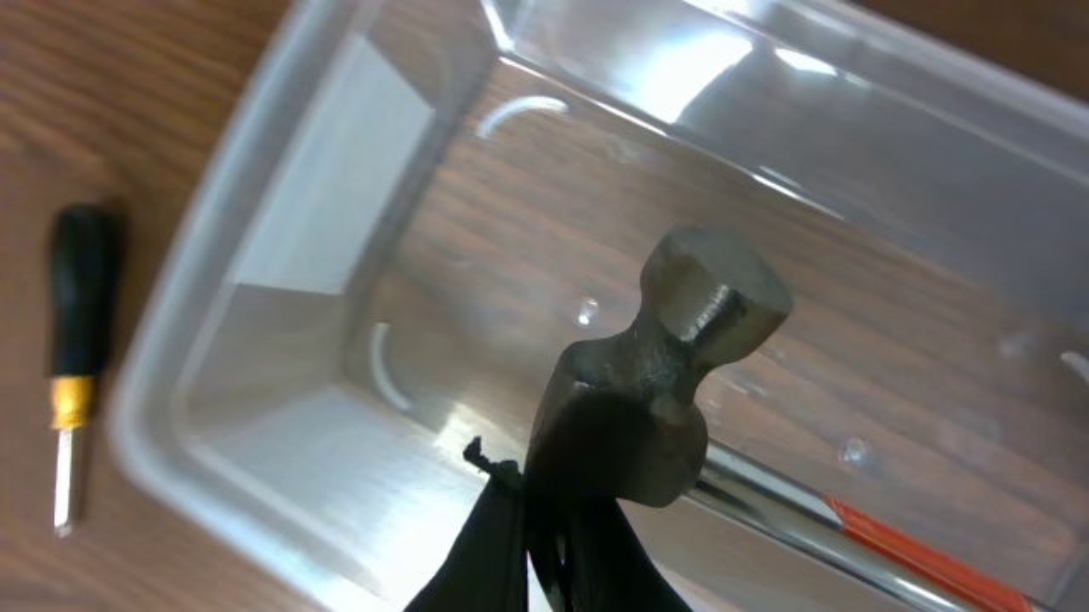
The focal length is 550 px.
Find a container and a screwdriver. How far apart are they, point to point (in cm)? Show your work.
Container: pixel (473, 145), depth ≈ 23.1 cm
Screwdriver: pixel (85, 252), depth ≈ 24.0 cm
Offset across the image ≈ 17.7 cm
Depth offset = 24.0 − 23.1 = 0.9 cm
Distance = √(offset across the image² + depth offset²) = √(17.7² + 0.9²) = 17.7 cm
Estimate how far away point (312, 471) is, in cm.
24.0
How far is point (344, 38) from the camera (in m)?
0.236
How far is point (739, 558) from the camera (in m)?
0.217
